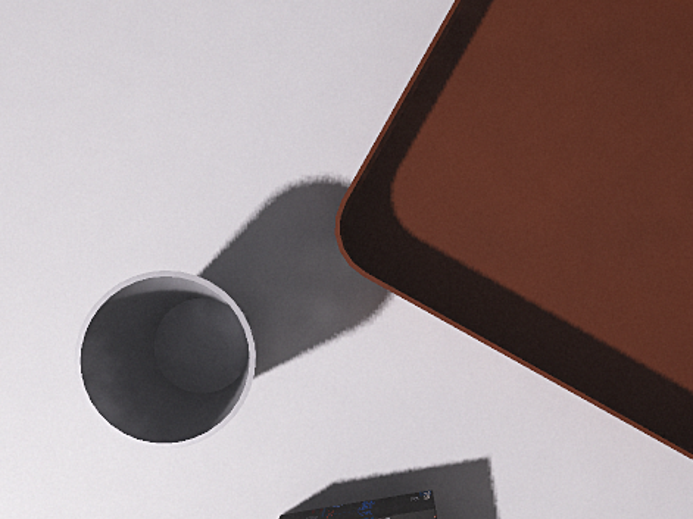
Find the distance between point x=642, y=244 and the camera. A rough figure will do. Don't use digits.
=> five hundred eighty-one millimetres
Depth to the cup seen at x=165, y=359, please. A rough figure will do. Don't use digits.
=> five hundred ninety-five millimetres
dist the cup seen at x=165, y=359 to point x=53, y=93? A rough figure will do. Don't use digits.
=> one hundred seventy-seven millimetres
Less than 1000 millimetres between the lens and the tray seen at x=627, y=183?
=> yes
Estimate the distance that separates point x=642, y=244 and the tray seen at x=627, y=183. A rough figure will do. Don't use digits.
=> forty millimetres
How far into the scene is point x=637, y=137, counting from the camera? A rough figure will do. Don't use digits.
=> five hundred eighty-two millimetres
